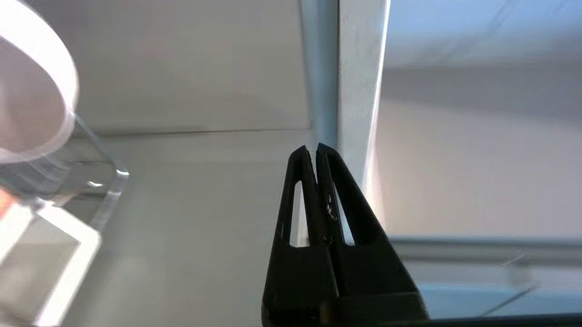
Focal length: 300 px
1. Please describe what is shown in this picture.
The picture shows a black gripper in front of pale grey surfaces, with a blurred white rounded object, some wire framework and a white-bordered object at the left edge.
2. Compute the depth of the surface at (334, 16) in camera coordinates.
10.7 in
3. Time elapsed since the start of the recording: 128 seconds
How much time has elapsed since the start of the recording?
The elapsed time is 128 seconds.
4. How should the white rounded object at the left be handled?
Grip gently by its rim.
5. Where along the depth axis is the surface at (355, 162), counting from the camera?
15.7 in
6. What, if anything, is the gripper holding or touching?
The gripper does not appear to be holding anything.
7. How far is the surface at (338, 30) to the bowl at (31, 90)?
9.3 in
8. Which one's nearer, the bowl at (31, 90) or the surface at (338, 30)?
The bowl at (31, 90)
